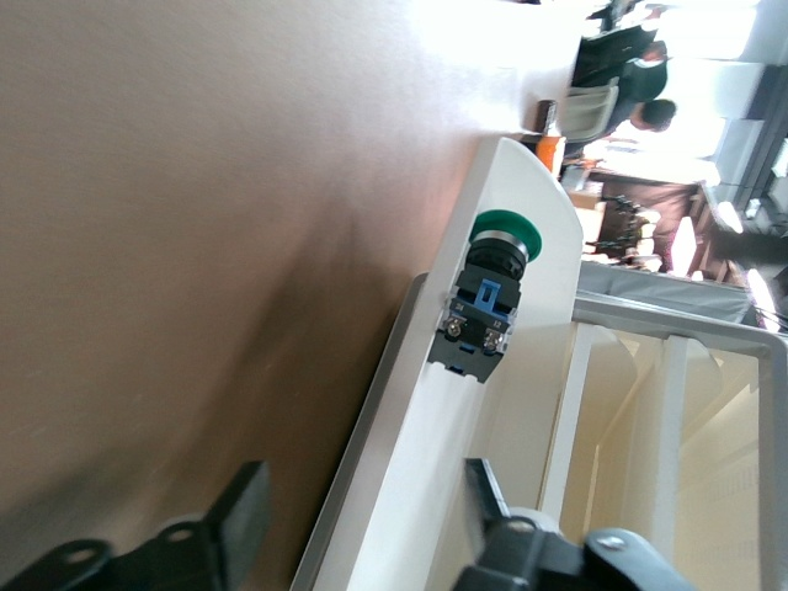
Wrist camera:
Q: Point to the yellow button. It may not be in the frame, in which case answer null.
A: null
Q: Move the end effector until it points at the button at (483, 302) — how far in each direction, sideways and vertical? It may not be in the frame, in which case answer null.
A: 5.6 cm to the right; 5.3 cm up
